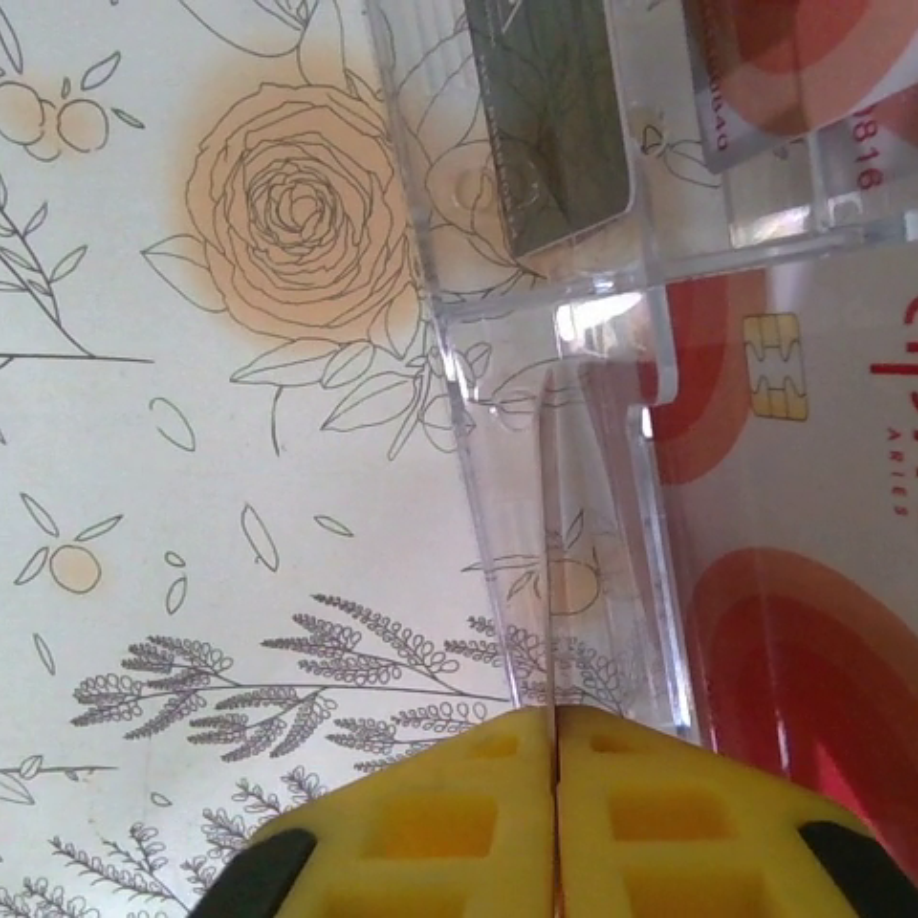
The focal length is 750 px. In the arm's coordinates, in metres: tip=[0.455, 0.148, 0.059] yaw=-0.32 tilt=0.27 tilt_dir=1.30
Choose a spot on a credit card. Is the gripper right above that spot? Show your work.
Credit card: pixel (542, 48)
Spot straight below the gripper: (553, 613)
Offset right in the image ~ 0.000 m
Offset up in the image ~ 0.093 m
Image right, in the arm's axes = (cos(yaw), sin(yaw)) = (cos(-0.32), sin(-0.32)) = (0.949, -0.315)
Image up, in the arm's axes = (-sin(yaw), cos(yaw)) = (0.315, 0.949)
Move = offset right * image right + offset up * image up = 0.000 * (0.949, -0.315) + 0.093 * (0.315, 0.949) = (0.029, 0.088) m
New position = tip + move = (0.455, 0.148) + (0.029, 0.088) = (0.484, 0.236) m
Length of the move = sqrt(0.029**2 + 0.088**2) = 0.093 m
Lined up (within 0.02 m)? 0.093 >= 0.02, so no
